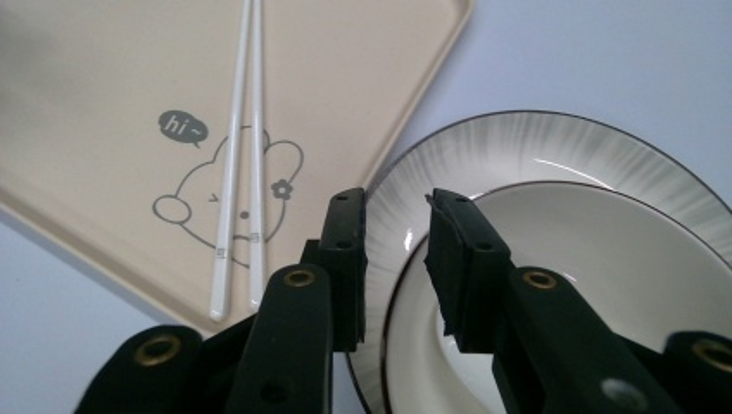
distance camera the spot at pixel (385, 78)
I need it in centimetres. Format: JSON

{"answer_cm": 22.7}

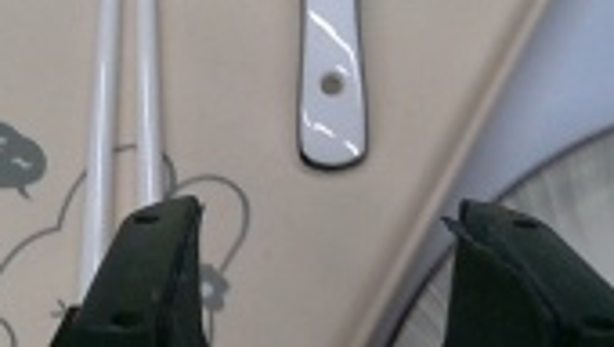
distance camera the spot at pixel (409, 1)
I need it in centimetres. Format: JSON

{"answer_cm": 22.0}

